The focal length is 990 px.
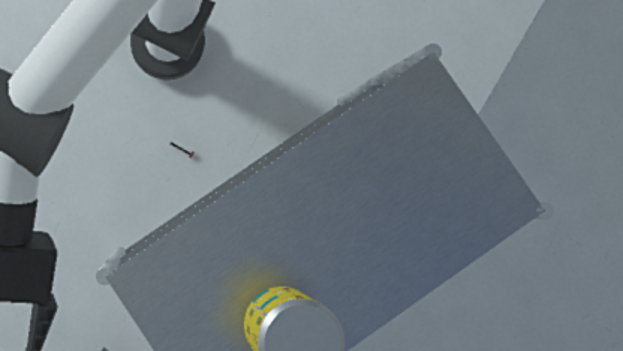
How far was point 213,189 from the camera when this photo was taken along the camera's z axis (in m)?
1.294

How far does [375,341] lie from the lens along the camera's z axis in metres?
2.004

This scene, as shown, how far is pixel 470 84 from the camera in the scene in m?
1.360

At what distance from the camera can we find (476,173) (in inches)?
35.84

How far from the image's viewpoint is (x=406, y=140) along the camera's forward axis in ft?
2.956

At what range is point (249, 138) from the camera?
1310 millimetres

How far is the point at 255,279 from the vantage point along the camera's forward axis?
876 millimetres
